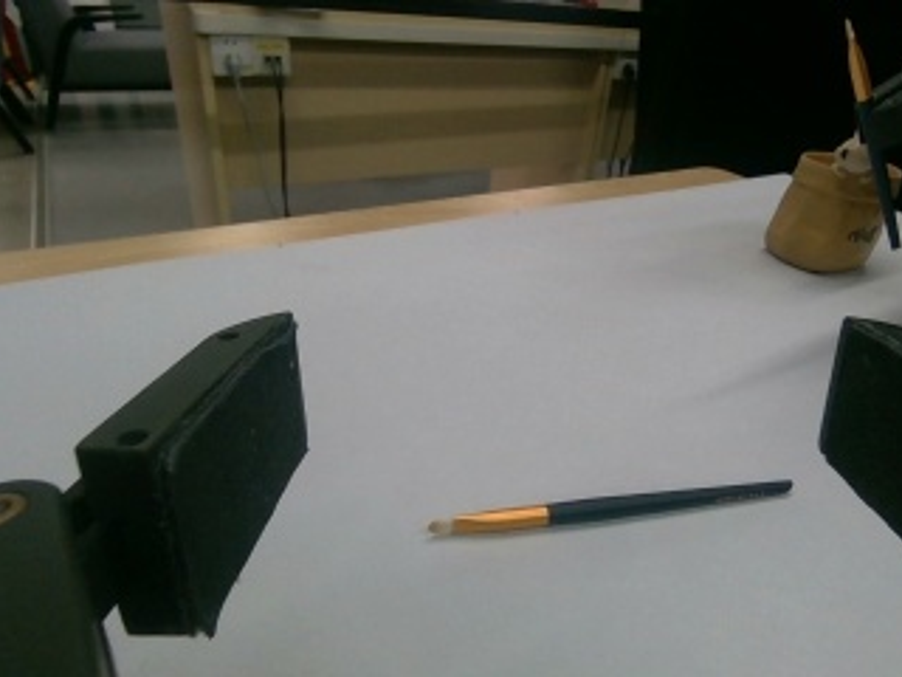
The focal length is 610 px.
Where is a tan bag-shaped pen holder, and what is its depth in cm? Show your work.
Location: (827, 221)
Opposite edges: (785, 196), (877, 239)
Size in pixels = √((877 − 785)² + (239 − 196)²) = 102 px
Actual size ≈ 7.7 cm
Distance from the camera = focal length × actual size ÷ size in pixels = 610 × 7.7 ÷ 102 = 46.0 cm
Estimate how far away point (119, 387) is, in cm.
27.5
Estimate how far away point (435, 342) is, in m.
0.335
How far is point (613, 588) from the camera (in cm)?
21.0
